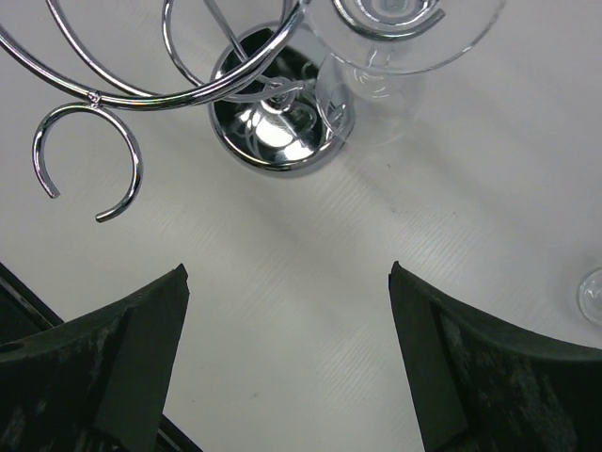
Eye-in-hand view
**Figure out whether the surface at (60, 171) or the surface at (546, 89) is nearer the camera.
(A) the surface at (546, 89)
(B) the surface at (60, 171)**
A

**So how far away from us is the surface at (197, 327) in this picture?
(A) 11.1cm
(B) 20.7cm
(C) 38.4cm
(D) 71.3cm**
C

**Camera distance of the surface at (199, 427)?
(A) 19.8cm
(B) 10.1cm
(C) 38.7cm
(D) 75.8cm**
C

**Estimate how far from the lens the surface at (390, 141) is.
(A) 152.7cm
(B) 57.6cm
(C) 35.4cm
(D) 93.8cm**
C

